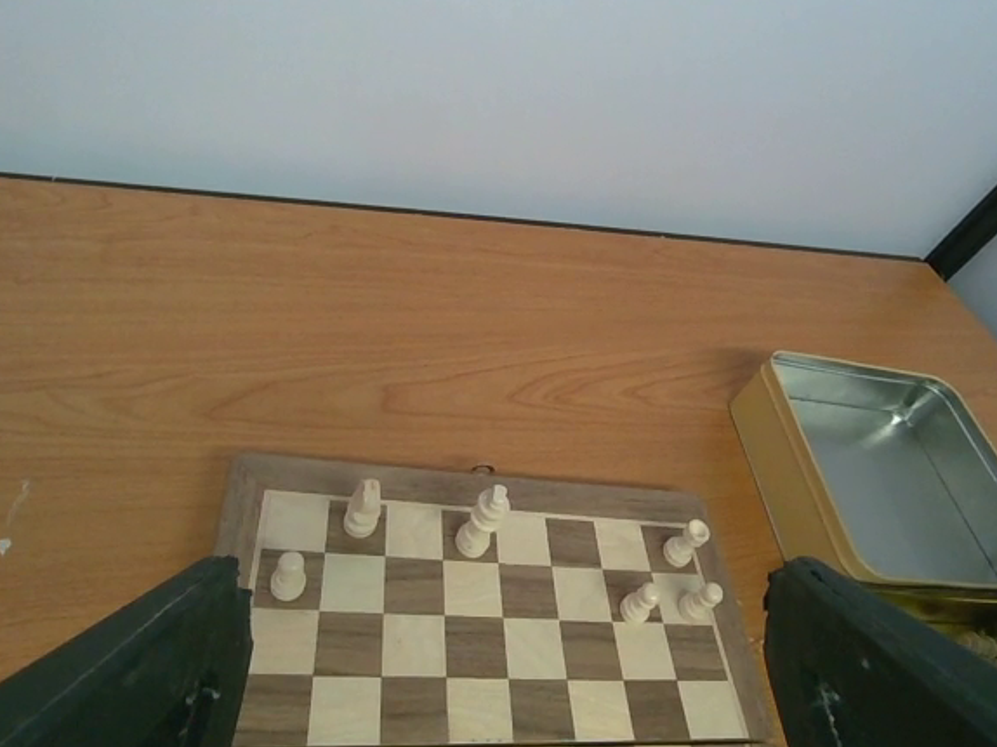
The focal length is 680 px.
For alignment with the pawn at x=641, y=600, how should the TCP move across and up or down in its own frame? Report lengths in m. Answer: 0.070 m to the right / 0.191 m down.
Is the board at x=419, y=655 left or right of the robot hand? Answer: Left.
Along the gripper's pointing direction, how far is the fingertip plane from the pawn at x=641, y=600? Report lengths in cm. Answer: 19.5 cm.
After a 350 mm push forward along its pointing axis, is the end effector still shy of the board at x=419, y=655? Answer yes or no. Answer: No.
